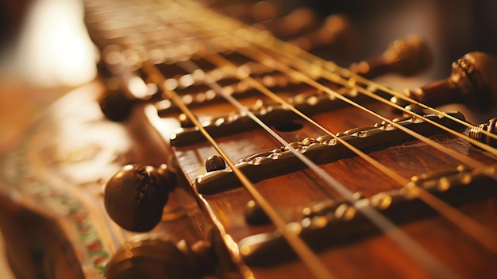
Let me know the depth of the carved peg head at (138, 195). Reply in plain English. Answer: From the viewpoint of this photo, the carved peg head at (138, 195) is 13 inches away.
Tell me how far into the scene the tuning peg at (398, 59) sits, measured from the camera. Reply in plain English. Answer: Relative to the camera, the tuning peg at (398, 59) sits at a depth of 18 inches.
what depth is the surface at (403, 145) at
Reply in plain English. Answer: The depth at the surface at (403, 145) is 13 inches.
Does the surface at (206, 129) fall at a range of less than 30 inches from the camera? Write 1 for yes and 0 for no. Answer: 1
Looking at this photo, what's the depth of the surface at (183, 154)? Reply in plain English. Answer: The camera is separated from the surface at (183, 154) by 14 inches.
How far from the camera would you say the surface at (59, 114) is? Reply in plain English. Answer: The distance from the camera to the surface at (59, 114) is 22 inches.
Distance, the tuning peg at (398, 59) to the carved peg head at (138, 195)? Reply in plain English. Answer: distance from the tuning peg at (398, 59) to the carved peg head at (138, 195) is roughly 8 inches
